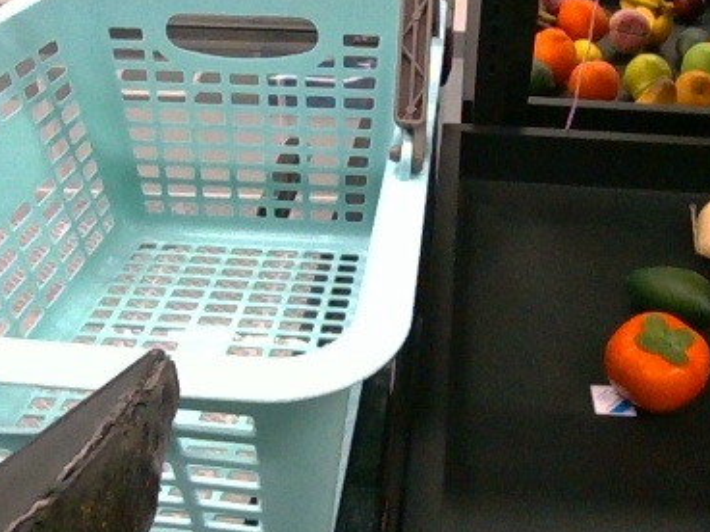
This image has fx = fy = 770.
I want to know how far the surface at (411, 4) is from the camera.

28.7 cm

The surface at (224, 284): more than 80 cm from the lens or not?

no

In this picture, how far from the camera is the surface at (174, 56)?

54.0 cm

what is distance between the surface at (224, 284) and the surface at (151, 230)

8.8 cm

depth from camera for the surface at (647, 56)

120.2 cm

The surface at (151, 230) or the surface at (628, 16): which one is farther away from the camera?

the surface at (628, 16)

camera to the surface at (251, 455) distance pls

25.0 cm

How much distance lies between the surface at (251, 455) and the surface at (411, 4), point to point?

17.2 cm

